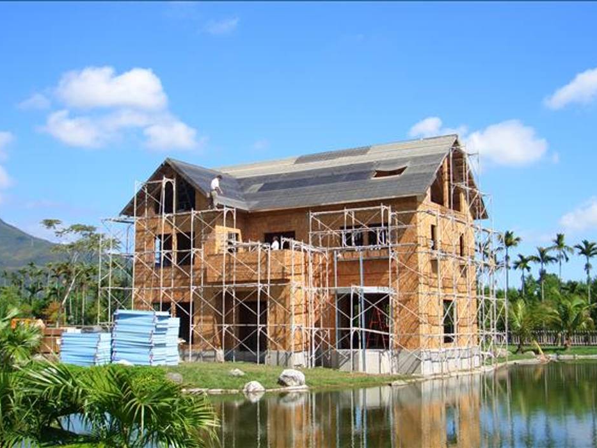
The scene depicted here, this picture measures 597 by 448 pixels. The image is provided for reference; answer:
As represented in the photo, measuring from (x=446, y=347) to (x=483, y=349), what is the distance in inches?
215

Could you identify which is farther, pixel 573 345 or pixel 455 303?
pixel 573 345

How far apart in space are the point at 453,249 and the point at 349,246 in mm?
4505

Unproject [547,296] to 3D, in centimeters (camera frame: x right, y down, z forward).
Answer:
(2007, 585, 5956)

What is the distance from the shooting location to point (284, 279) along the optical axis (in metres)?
29.7

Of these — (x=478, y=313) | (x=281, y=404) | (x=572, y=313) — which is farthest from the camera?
(x=572, y=313)

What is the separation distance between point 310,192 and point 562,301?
2156 cm

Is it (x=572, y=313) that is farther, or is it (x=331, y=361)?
(x=572, y=313)

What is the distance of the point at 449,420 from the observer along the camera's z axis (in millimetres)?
16411

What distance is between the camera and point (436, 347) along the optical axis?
29.9 metres

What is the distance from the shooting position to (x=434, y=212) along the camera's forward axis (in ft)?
98.0

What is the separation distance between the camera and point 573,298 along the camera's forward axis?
155 feet

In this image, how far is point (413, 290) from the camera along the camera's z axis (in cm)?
2939

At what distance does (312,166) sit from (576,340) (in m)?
23.9

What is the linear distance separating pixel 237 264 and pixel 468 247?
1121cm

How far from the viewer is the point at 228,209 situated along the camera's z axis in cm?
3212

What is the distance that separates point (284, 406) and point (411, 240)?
41.5ft

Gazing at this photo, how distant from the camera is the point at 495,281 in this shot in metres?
35.0

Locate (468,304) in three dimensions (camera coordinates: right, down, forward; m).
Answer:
(7.63, 3.61, 33.25)

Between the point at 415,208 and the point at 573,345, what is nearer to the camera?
the point at 415,208

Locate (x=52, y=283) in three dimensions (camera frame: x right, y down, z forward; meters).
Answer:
(-21.56, 5.19, 65.18)

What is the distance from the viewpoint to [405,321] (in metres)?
29.5

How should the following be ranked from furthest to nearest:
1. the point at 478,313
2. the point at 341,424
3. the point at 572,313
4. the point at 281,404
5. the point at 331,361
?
the point at 572,313 → the point at 478,313 → the point at 331,361 → the point at 281,404 → the point at 341,424
